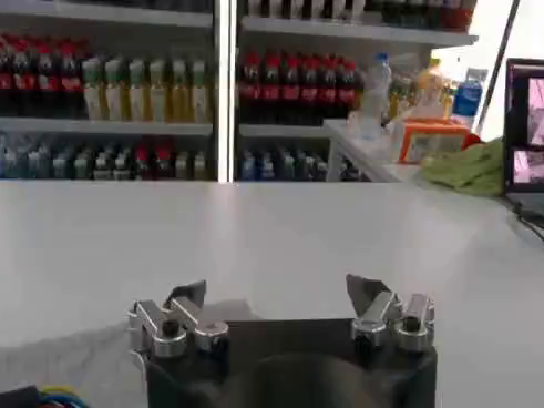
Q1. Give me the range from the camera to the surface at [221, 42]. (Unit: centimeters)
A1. roughly 112.6 cm

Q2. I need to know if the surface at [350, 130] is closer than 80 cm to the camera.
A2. no

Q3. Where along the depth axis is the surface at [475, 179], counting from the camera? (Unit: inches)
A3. roughly 27.0 in

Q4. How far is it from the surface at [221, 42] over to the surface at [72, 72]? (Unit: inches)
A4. roughly 20.4 in

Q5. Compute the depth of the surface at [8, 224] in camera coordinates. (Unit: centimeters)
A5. roughly 45.9 cm

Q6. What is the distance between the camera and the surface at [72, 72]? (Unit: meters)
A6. roughly 1.213 m

